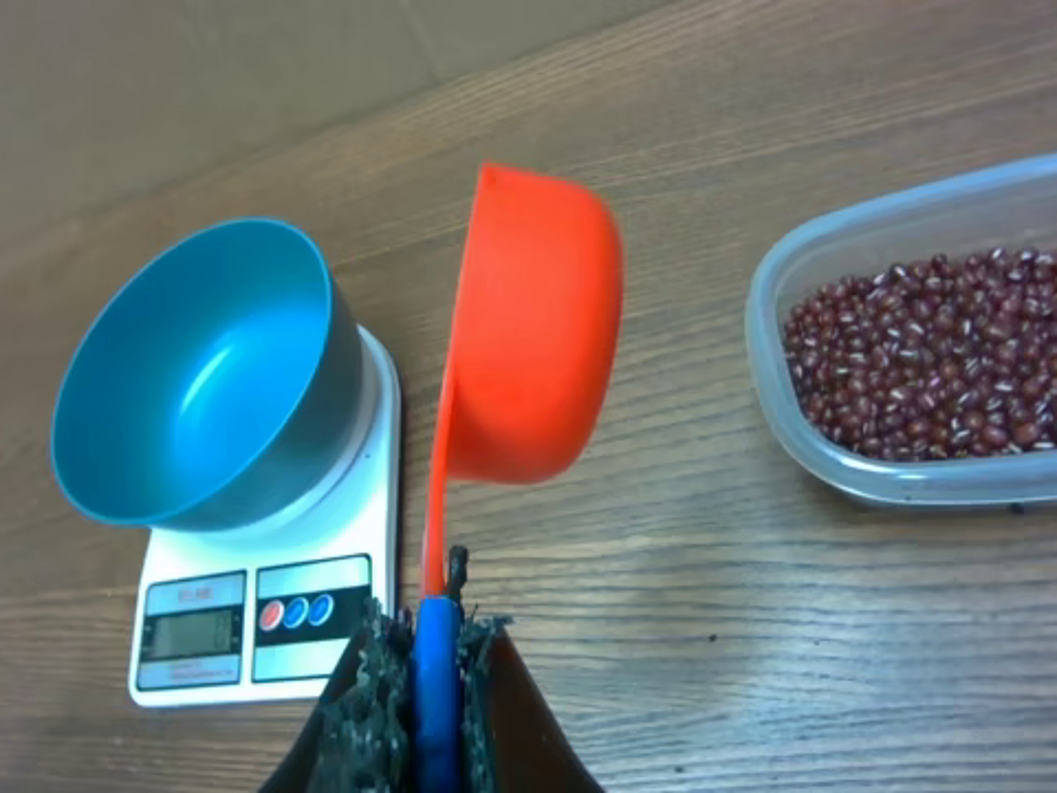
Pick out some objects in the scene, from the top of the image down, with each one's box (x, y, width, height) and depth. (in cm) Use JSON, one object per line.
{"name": "blue bowl", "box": [51, 218, 312, 311], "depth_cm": 42.2}
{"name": "white digital kitchen scale", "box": [128, 328, 273, 379], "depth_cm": 35.8}

